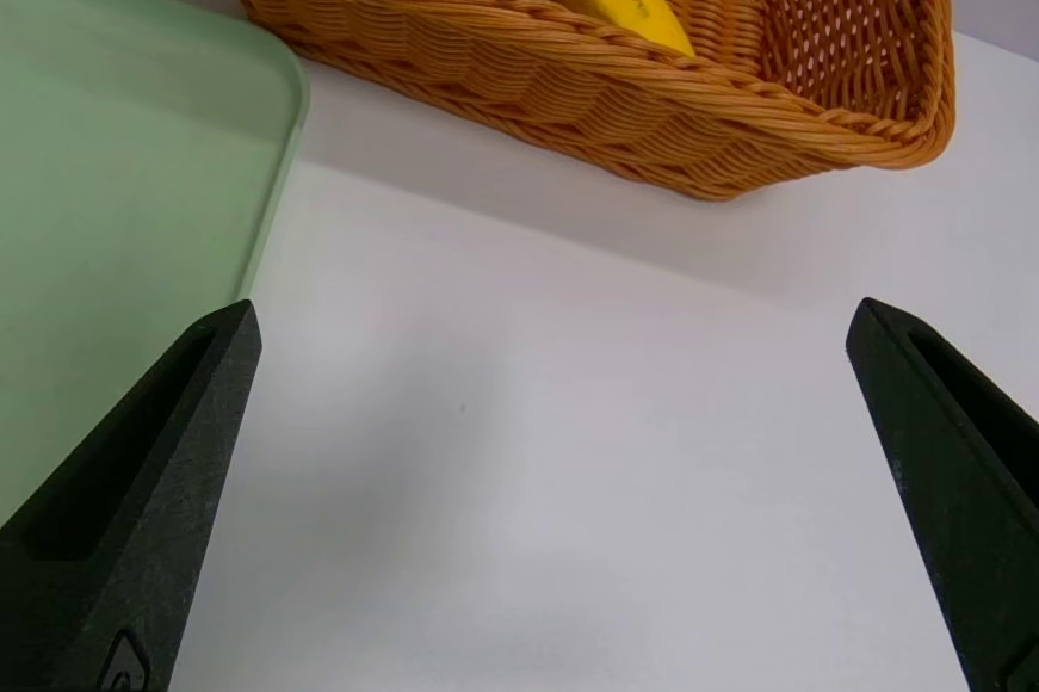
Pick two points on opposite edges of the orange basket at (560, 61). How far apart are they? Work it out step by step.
Actual size ≈ 23.7 cm
Edge pixels: (321, 61), (952, 61)
Size in the image = 952 − 321 = 631 px
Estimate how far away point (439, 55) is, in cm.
27.9
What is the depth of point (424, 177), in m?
0.31
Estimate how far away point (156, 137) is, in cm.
28.2
